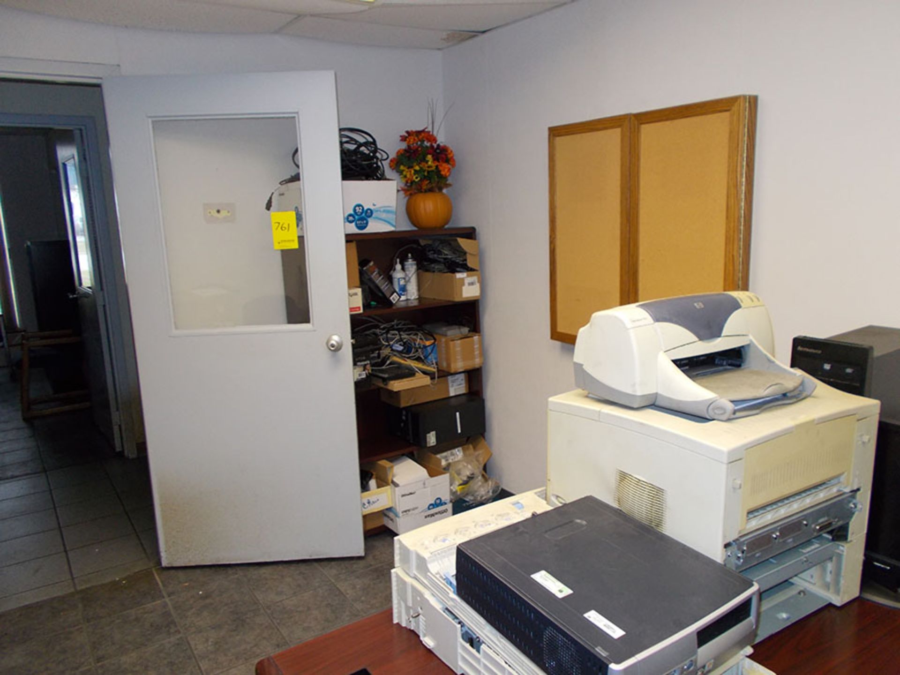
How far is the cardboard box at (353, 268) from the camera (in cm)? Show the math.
Edge pixels: (351, 241), (354, 288)
Physical size ≈ 20.8 cm
Size in pixels = √((354 - 351)² + (288 - 241)²) = 47 px
Focal length ≈ 650 px
Distance from the camera = focal length · physical size / size in pixels = 650 · 20.8 / 47 = 287.7 cm
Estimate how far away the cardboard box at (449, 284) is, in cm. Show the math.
Edge pixels: (418, 286), (480, 286)
Physical size ≈ 30.6 cm
Size in pixels = 480 - 418 = 62 px
Distance from the camera = focal length · physical size / size in pixels = 650 · 30.6 / 62 = 320.8 cm
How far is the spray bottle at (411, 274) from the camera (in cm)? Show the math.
Edge pixels: (409, 252), (413, 301)
Physical size ≈ 24.2 cm
Size in pixels = √((413 - 409)² + (301 - 252)²) = 49 px
Distance from the camera = focal length · physical size / size in pixels = 650 · 24.2 / 49 = 321.0 cm
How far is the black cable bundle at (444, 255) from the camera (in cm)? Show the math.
Edge pixels: (420, 241), (476, 270)
Physical size ≈ 32.2 cm
Size in pixels = √((476 - 420)² + (270 - 241)²) = 63 px
Distance from the camera = focal length · physical size / size in pixels = 650 · 32.2 / 63 = 332.2 cm
